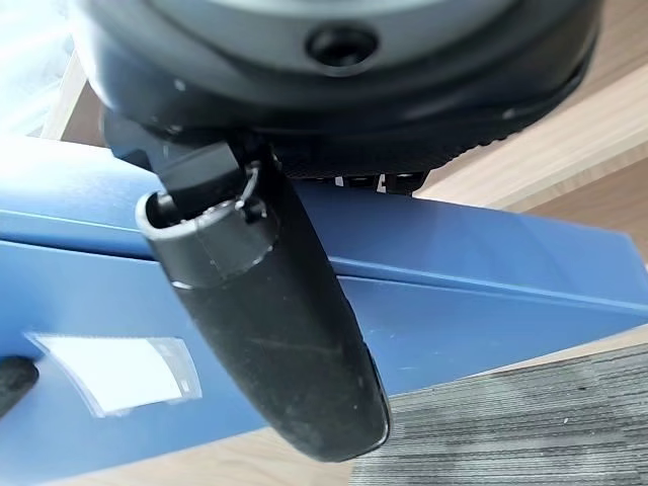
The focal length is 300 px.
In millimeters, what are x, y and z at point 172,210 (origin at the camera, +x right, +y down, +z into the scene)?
(-28, -8, 57)

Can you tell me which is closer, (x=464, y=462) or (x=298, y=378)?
(x=298, y=378)

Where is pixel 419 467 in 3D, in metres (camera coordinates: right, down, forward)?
(0.203, 0.445, 0.640)

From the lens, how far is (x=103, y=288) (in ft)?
0.308

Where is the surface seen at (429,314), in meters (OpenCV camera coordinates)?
(0.037, 0.021, 0.104)

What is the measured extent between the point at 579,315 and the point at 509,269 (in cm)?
3.2

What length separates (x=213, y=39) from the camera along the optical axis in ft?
0.138

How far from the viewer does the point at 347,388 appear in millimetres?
68

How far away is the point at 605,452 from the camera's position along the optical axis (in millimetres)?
462

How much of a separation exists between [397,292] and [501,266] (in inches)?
1.49

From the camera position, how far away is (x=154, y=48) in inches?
1.71

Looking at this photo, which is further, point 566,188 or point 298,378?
point 566,188

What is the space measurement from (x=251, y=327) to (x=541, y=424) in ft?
2.253

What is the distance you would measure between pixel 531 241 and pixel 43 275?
16.1 centimetres

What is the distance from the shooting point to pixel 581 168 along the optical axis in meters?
0.262

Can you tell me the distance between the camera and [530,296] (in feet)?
0.334

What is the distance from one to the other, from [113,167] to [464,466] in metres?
0.737

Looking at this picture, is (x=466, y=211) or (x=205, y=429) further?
(x=205, y=429)

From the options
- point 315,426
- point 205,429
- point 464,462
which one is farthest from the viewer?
point 464,462

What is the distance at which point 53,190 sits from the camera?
8.4 centimetres

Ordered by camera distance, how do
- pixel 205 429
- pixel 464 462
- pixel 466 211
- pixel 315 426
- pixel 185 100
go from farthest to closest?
pixel 464 462 → pixel 205 429 → pixel 466 211 → pixel 315 426 → pixel 185 100

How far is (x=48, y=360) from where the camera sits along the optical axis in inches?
4.53

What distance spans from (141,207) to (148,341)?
0.242 ft
